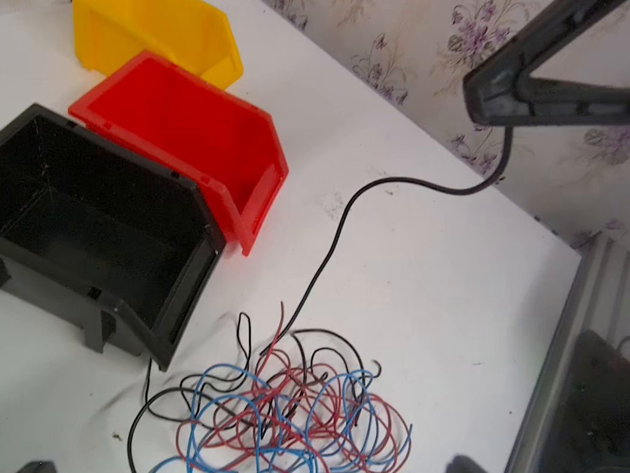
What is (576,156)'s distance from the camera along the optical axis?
663 millimetres

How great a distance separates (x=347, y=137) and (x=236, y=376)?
1.180 feet

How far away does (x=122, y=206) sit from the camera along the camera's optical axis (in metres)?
0.327

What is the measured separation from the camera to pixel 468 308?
467mm

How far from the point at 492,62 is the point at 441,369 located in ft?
1.044

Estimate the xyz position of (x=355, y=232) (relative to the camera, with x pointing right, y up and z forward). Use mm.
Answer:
(40, 3, 464)

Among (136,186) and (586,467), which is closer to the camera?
(136,186)

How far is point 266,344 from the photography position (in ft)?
1.110

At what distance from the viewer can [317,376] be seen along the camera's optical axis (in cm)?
34.2

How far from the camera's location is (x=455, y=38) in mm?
679

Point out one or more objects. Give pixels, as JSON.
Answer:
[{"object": "cables", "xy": [280, 423]}]

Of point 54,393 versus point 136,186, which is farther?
point 136,186

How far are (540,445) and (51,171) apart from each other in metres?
0.494

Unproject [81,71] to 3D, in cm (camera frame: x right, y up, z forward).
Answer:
(-27.2, 17.9, 43.3)

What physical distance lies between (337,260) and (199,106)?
204mm

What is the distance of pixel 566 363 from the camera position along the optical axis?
0.473m

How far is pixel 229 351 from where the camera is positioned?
0.320m

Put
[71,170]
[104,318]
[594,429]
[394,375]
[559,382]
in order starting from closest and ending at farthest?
1. [104,318]
2. [71,170]
3. [394,375]
4. [594,429]
5. [559,382]
